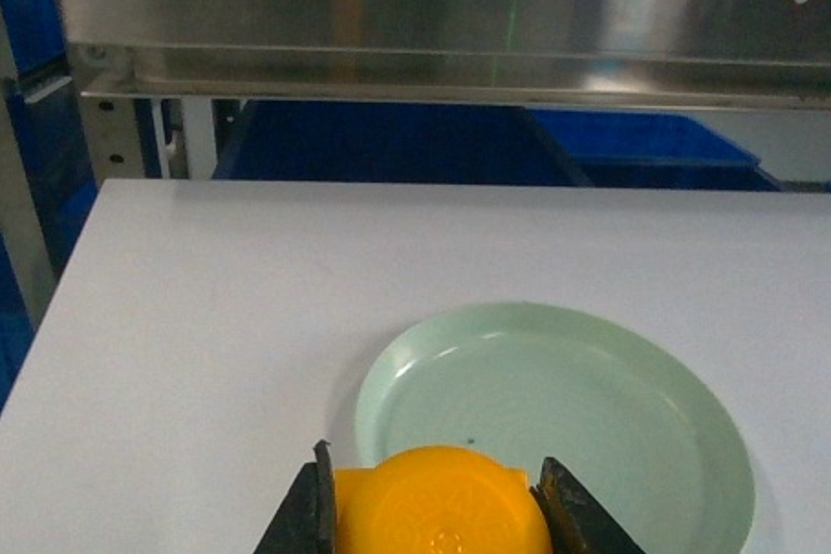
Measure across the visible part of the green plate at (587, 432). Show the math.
True size ≈ 19.1 cm
Edges: (383, 352), (752, 498)
Size in the image = √((752 − 383)² + (498 − 352)²) = 397 px
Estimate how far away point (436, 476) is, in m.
0.092
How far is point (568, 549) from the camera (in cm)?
8.3
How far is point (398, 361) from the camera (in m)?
0.409
